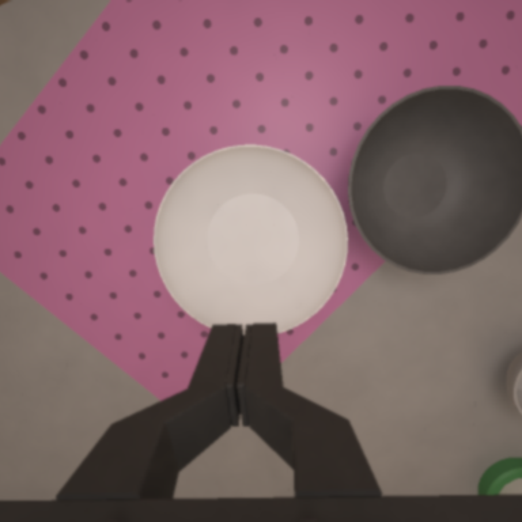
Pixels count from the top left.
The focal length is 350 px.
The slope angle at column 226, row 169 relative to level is 42 degrees.
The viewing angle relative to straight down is 11 degrees.
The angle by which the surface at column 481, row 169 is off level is 47 degrees.
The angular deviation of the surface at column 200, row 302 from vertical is 42 degrees.
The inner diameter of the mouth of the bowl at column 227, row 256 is 190 mm.
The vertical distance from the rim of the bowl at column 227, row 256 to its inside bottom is 43 mm.
